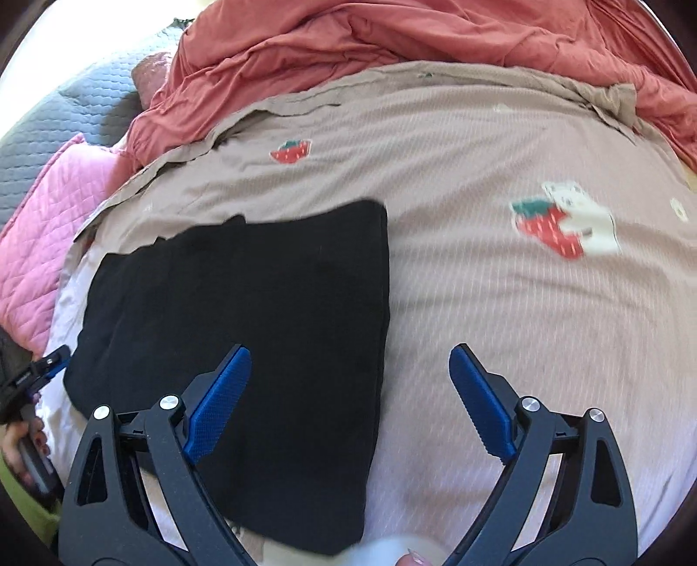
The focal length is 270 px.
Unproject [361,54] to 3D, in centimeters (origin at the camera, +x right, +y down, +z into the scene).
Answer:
(2.4, -40.5, 36.2)

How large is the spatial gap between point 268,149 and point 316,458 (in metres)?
0.35

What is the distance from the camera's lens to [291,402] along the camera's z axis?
0.445 feet

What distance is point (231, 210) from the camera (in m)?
0.28

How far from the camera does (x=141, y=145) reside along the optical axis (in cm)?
46.6

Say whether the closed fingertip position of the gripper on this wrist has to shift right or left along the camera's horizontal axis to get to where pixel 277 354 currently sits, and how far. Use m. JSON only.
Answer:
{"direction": "left", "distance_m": 0.044}

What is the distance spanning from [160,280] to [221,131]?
1.003 ft

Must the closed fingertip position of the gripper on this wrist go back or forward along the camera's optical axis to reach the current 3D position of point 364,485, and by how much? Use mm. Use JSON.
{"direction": "back", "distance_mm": 25}

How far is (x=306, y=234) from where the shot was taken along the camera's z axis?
0.657ft

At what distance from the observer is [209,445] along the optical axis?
0.06 meters

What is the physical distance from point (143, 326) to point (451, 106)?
42.7 centimetres

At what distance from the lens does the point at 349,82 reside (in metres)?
0.34

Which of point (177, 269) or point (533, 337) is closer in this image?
point (533, 337)

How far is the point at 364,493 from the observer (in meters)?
0.10

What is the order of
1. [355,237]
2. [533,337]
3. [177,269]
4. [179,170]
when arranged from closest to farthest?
[533,337] → [355,237] → [177,269] → [179,170]

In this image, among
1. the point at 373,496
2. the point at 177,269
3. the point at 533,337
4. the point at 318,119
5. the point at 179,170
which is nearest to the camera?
the point at 373,496

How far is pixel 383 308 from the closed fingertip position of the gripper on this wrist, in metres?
0.04

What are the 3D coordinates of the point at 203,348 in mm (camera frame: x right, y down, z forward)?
(-104, 51, 168)

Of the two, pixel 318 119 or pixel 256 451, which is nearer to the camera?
pixel 256 451

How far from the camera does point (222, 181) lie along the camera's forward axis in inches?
12.18

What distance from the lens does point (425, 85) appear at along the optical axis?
300 millimetres

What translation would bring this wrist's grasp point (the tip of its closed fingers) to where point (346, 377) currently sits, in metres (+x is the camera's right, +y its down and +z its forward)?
(-0.002, 0.018, 0.009)

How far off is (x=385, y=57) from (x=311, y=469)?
0.57 m

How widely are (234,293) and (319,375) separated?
95 mm

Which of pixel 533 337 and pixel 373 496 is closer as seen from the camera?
pixel 373 496

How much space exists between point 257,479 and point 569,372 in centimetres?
18.7

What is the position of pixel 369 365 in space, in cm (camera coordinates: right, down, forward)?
(1.2, 4.8, 13.9)
